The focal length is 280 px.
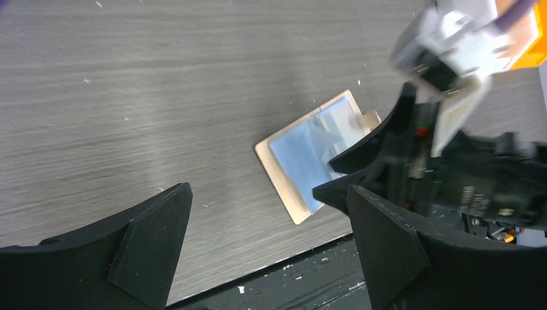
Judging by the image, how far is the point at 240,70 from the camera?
1.004 ft

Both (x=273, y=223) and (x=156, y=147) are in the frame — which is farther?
(x=273, y=223)

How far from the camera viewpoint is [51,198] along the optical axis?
228 millimetres

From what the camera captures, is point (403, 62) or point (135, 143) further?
point (135, 143)

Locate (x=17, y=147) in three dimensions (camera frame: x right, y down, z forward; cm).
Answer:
(-20.6, -0.7, 22.2)

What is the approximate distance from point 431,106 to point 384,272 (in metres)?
0.14

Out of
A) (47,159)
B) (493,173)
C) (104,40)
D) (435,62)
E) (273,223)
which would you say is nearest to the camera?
(435,62)

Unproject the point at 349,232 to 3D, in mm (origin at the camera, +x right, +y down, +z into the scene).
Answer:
(97, 97, 354)

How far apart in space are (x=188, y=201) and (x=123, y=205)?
0.14 meters

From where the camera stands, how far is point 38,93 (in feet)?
0.75

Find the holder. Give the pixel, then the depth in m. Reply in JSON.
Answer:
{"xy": [289, 198], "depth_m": 0.320}

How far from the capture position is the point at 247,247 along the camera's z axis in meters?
0.30

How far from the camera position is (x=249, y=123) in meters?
0.31

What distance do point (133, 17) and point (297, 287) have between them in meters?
0.33

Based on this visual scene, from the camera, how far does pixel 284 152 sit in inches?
12.52

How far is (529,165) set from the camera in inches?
6.62

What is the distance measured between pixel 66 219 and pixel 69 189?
2.5 centimetres

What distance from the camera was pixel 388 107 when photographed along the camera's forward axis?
0.40m
